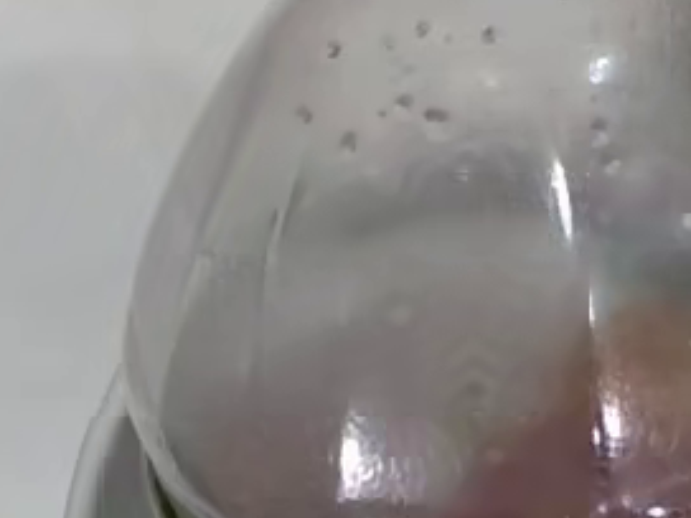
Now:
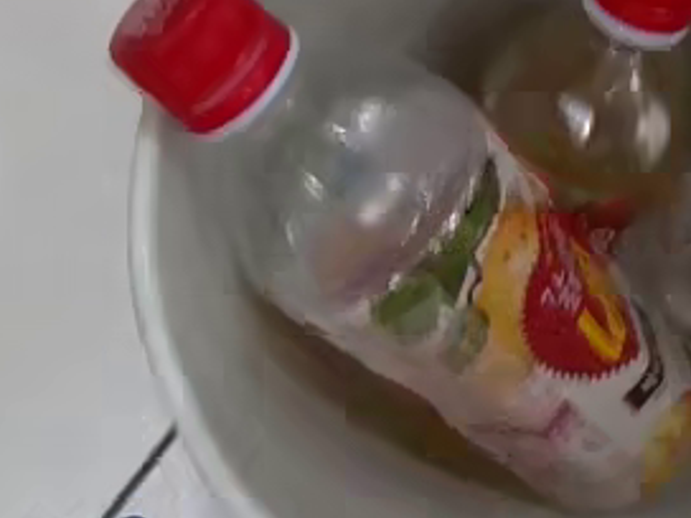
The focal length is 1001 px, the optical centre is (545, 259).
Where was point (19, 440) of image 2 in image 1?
out of view
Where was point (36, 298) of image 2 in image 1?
[38, 456]
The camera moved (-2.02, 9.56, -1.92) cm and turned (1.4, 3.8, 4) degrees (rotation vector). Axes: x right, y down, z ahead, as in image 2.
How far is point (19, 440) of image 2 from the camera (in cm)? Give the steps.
In image 1: out of view, so can't triangulate
Depth by eye ≈ 42.6 cm
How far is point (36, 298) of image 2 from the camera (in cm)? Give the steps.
In image 1: (38, 456)
Lens distortion: small
With the camera's turn undone = (38, 456) rotated by (-1.4, -3.8, -4) degrees = (-35, 528)
Shift in y = 528 - 298 = 230 px
Pixels from centre = 528 - 259 = 269 px
Depth = (focal length × move down - pixels from centre × move ahead) / shift = (1001 × 9.56 - 269 × (-1.92)) / 230 = (9569.56 - (-516.48)) / 230 = 10086.04 / 230 = 43.9 cm
